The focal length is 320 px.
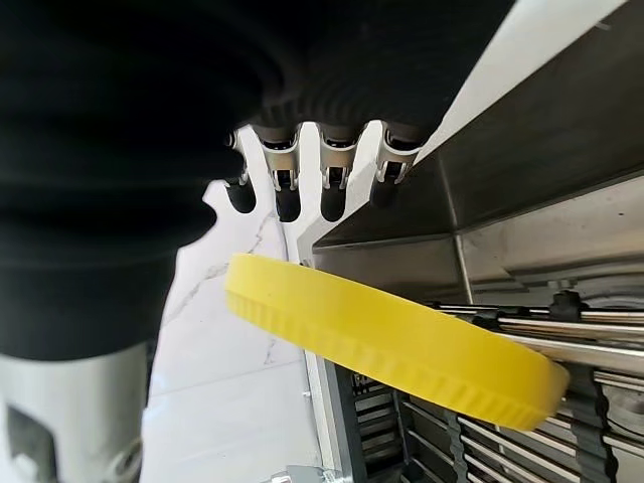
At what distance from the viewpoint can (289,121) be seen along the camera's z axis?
7.7 cm

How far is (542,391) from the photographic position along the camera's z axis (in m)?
0.137

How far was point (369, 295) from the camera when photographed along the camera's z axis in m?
0.130

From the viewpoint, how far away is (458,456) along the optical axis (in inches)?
11.65

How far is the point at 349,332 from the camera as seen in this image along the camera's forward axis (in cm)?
13.2

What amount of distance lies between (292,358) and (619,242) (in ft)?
1.392

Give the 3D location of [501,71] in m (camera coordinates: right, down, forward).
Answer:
(0.075, -0.072, 0.123)

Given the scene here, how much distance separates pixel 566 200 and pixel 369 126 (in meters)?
0.192

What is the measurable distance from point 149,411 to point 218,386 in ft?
0.328

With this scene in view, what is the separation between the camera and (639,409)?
0.166 m

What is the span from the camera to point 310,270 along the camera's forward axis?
0.458 feet

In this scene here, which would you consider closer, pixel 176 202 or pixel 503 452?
pixel 176 202

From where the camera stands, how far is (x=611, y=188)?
25.6 centimetres

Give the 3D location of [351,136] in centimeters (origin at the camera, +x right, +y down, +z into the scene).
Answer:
(1.6, -4.5, 11.8)

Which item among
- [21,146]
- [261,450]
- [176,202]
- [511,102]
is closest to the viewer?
[21,146]

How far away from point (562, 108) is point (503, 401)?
12.4cm

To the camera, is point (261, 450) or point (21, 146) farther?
point (261, 450)

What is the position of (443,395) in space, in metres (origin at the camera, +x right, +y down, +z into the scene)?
(0.052, 0.053, 0.123)

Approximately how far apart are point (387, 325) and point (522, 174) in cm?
16.1

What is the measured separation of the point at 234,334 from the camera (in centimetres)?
50.5

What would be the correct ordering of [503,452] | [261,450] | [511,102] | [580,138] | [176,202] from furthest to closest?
[261,450] → [503,452] → [580,138] → [511,102] → [176,202]

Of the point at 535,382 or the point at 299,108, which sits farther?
the point at 535,382

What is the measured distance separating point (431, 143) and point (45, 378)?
0.174 metres
